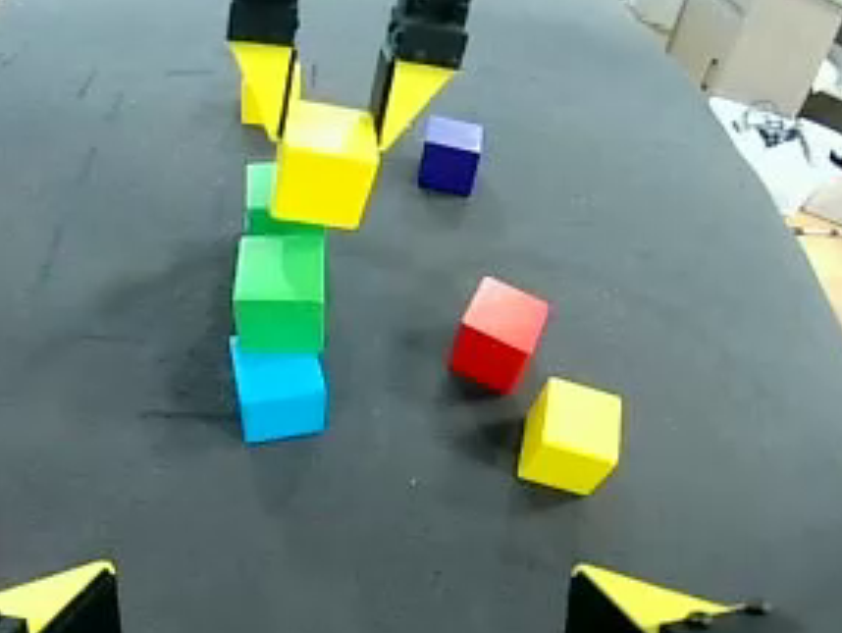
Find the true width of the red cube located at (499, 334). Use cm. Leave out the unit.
3.0
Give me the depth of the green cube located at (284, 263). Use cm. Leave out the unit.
21.0
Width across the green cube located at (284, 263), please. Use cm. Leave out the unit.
2.9
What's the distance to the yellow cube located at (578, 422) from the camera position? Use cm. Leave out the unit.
21.4
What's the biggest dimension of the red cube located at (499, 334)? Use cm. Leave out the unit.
4.3
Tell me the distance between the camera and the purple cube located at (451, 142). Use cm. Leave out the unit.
31.0
